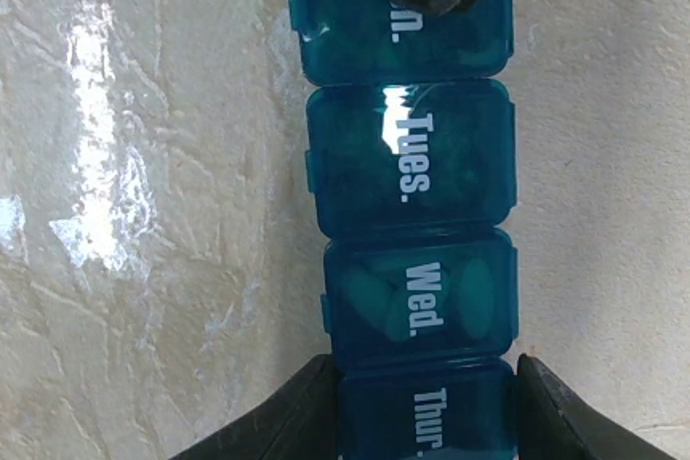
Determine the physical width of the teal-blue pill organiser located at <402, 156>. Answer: 27 mm
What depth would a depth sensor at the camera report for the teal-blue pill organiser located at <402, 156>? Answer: 119 mm
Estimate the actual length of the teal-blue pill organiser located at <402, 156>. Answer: 40 mm
